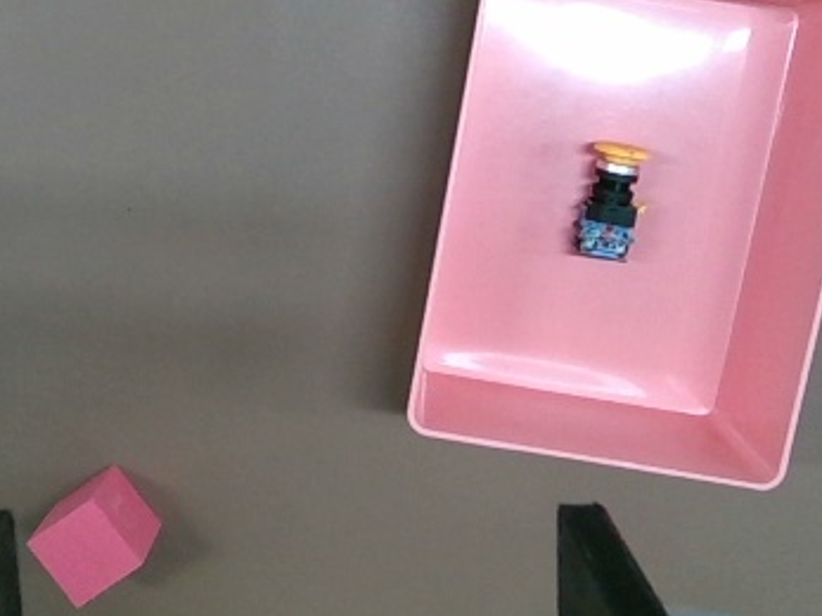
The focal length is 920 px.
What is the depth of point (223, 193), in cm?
67.1
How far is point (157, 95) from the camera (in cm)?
66.4
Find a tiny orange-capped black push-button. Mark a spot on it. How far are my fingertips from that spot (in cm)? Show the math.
Where the fingertips would meet: pixel (289, 520), depth ≈ 16.4 cm
Tiny orange-capped black push-button: pixel (612, 202), depth ≈ 63.2 cm
Ahead = object depth - fingertip depth = 63.2 - 16.4 = 46.8 cm
Right of the fingertips ≈ 19.2 cm
Down from the fingertips ≈ -4.8 cm
Straight-line distance = √(ahead² + right² + down²) = √(46.8² + 19.2² + (-4.8)²) = 50.8 cm
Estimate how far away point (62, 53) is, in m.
0.66
